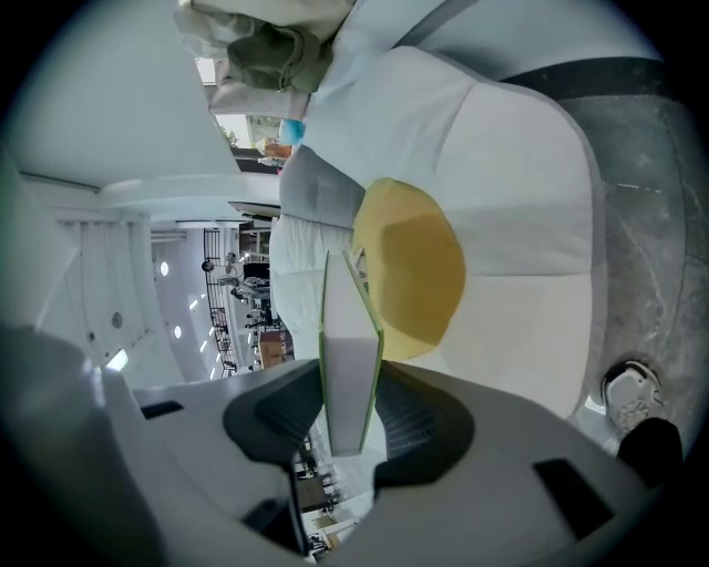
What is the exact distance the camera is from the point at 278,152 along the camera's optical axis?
67.0 centimetres

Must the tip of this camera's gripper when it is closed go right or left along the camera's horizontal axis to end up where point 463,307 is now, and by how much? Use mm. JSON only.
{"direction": "right", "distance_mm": 143}

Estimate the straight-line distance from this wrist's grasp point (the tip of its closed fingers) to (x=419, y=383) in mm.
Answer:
55

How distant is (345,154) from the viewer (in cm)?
32.7

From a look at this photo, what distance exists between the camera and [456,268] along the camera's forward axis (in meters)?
0.193

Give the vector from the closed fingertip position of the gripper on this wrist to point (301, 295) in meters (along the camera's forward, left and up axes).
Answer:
(0.476, 0.177, -0.002)

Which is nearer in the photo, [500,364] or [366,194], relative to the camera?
[500,364]

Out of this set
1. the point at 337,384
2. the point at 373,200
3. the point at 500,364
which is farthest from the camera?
the point at 373,200

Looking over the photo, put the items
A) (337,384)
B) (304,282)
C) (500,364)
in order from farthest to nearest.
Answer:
(304,282), (500,364), (337,384)

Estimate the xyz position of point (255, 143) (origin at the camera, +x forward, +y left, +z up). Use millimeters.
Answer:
(626, 488, 679)

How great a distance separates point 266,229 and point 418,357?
2.984 meters

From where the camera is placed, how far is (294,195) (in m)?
0.498

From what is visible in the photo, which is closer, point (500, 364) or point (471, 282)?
point (500, 364)

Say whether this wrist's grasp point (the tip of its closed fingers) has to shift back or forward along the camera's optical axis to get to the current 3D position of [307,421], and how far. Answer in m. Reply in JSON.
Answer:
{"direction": "back", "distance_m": 0.033}

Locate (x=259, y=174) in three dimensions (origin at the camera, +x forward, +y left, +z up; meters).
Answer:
(1.318, 0.888, 1.001)

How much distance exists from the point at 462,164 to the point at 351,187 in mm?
343

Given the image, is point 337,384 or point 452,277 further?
point 452,277

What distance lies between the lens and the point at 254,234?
8.472 feet

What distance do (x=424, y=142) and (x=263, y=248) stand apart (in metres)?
3.076

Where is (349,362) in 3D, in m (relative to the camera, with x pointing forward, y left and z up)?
(0.076, 0.002, -0.040)

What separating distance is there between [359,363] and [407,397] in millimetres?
28

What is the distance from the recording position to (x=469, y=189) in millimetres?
152

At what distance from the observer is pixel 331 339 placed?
7.5 cm

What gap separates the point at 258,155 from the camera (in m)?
1.210

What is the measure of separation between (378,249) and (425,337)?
0.640 feet

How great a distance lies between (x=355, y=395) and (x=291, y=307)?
1.857 feet

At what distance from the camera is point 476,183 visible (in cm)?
14.1
